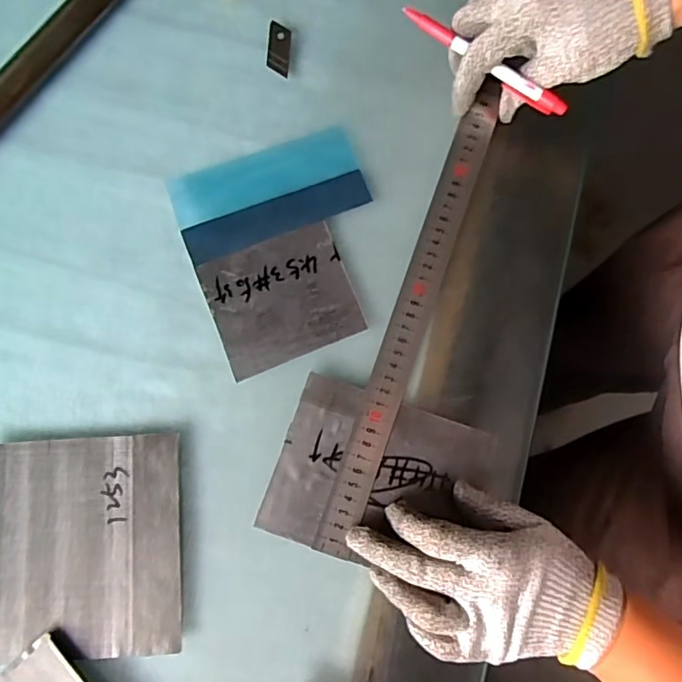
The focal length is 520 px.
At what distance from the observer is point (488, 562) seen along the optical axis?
319mm

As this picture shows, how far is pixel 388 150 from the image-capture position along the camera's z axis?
41.9 cm

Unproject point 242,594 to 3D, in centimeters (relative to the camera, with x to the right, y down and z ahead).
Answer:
(-6.8, 17.6, 35.8)

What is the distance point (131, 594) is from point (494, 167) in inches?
16.42

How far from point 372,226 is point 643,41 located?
21.3 cm

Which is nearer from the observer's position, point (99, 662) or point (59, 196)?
point (99, 662)

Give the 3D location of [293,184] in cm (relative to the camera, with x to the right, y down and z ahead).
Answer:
(-3.6, -12.0, 40.8)

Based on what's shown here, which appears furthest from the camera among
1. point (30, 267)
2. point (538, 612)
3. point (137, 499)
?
point (30, 267)

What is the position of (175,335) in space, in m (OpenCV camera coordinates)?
(-0.124, -0.004, 0.393)

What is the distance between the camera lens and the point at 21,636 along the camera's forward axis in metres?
0.340

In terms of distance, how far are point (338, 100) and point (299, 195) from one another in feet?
0.305

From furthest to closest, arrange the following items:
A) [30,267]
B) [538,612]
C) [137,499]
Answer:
[30,267] > [137,499] > [538,612]

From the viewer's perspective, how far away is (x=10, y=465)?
1.189 feet

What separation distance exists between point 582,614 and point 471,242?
26.6 cm

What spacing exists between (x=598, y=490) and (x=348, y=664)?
0.984ft

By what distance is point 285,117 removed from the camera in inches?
16.78

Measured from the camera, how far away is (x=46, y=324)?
1.292 ft

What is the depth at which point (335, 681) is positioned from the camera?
345 mm

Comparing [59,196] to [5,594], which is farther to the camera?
[59,196]

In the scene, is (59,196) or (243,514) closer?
(243,514)

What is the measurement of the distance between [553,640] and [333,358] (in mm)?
236

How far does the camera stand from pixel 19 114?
42.4 centimetres

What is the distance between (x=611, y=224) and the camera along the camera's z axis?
1.267m
